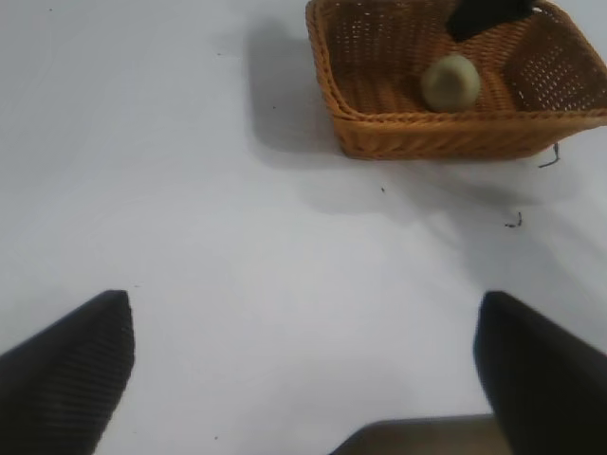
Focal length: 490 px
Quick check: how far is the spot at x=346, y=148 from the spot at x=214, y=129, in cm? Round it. 12 cm
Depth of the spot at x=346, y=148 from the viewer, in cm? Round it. 43 cm
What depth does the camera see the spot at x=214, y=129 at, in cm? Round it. 44 cm
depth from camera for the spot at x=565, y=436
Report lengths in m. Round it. 0.09 m
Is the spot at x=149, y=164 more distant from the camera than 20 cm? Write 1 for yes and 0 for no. 1
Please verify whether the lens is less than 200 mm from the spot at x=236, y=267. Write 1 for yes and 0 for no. 0
